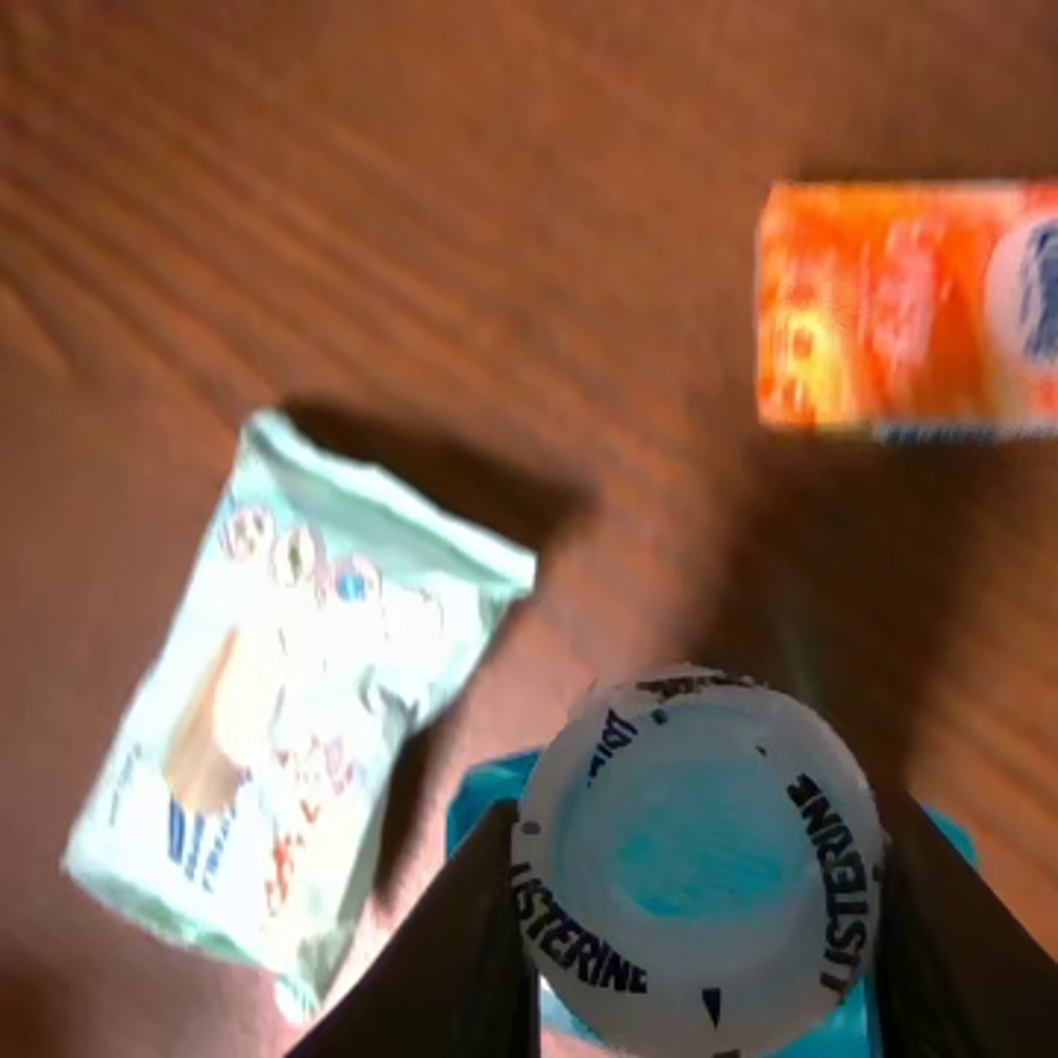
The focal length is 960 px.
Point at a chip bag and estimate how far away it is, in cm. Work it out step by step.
Position in the image: (351, 589)
Endpoints: (170, 938), (399, 483)
Size in pixels = √((399 - 170)² + (938 - 483)²) = 509 px
Real size ≈ 11.9 cm
Depth = focal length · real size / size in pixels = 960 · 11.9 / 509 = 22.4 cm
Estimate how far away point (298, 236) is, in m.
0.247
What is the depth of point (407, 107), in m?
0.246
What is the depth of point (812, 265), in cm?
21.8
